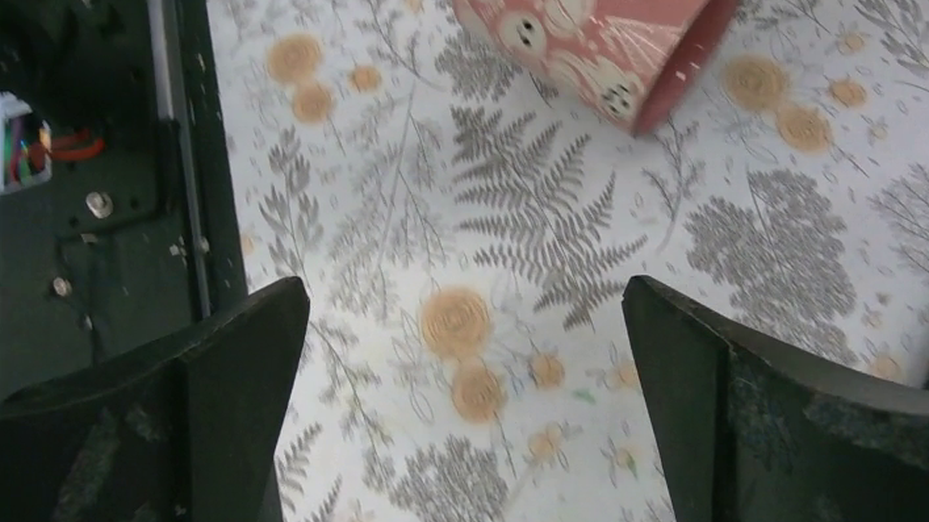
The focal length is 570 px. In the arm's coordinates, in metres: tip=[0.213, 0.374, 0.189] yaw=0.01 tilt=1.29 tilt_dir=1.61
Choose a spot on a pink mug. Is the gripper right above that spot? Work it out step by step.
Pink mug: pixel (611, 16)
Spot straight below the gripper: (500, 380)
Offset right in the picture ≈ 0.055 m
Offset up in the picture ≈ 0.123 m
Picture right, in the arm's axes = (cos(yaw), sin(yaw)) = (cos(0.01), sin(0.01)) = (1.000, 0.010)
Picture up, in the arm's axes = (-sin(yaw), cos(yaw)) = (-0.010, 1.000)
Move = offset right × picture right + offset up × picture up = 0.055 × (1.000, 0.010) + 0.123 × (-0.010, 1.000) = (0.054, 0.124) m
New position = tip + move = (0.213, 0.374) + (0.054, 0.124) = (0.267, 0.498) m
Distance to move = √(0.054² + 0.124²) = 0.135 m
Lined up (within 0.02 m)? 0.135 ≥ 0.02, so no
